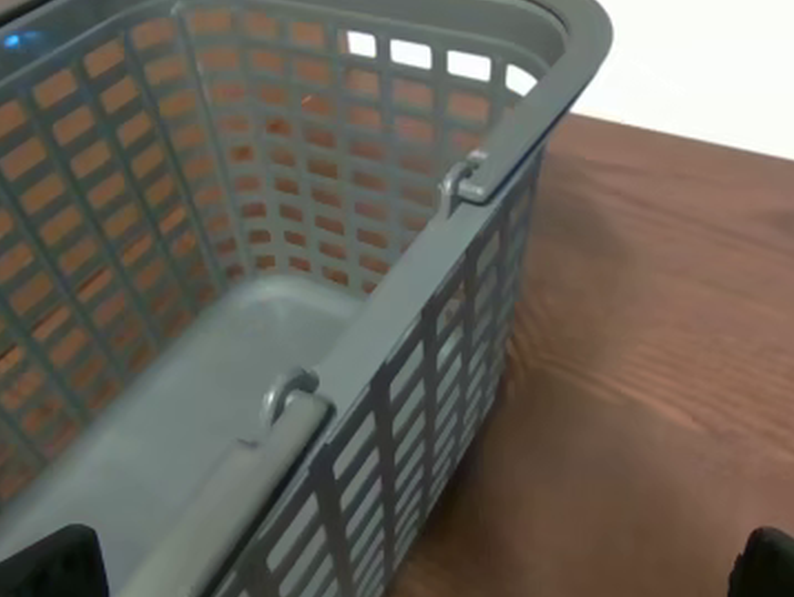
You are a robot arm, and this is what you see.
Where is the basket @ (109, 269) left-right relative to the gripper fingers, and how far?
left 7.5 inches
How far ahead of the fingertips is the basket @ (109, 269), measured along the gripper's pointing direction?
13.5 inches
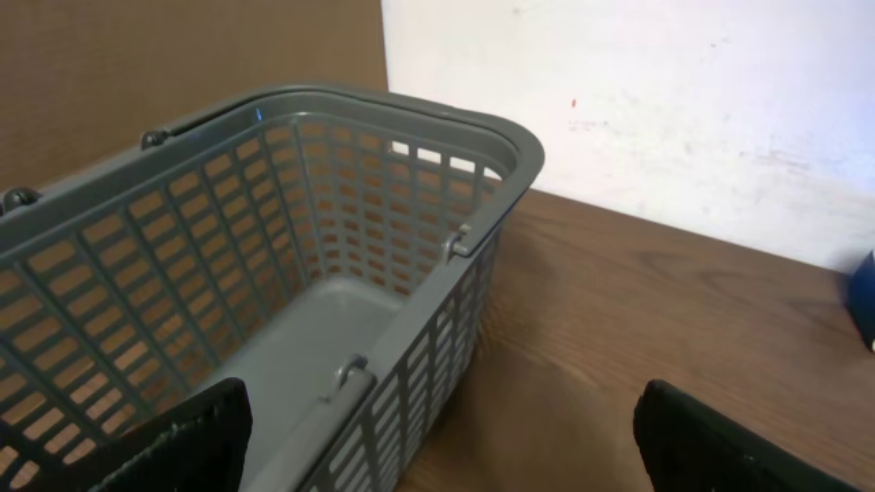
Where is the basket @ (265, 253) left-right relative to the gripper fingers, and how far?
left 7.5 inches
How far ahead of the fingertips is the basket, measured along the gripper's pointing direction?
14.1 inches
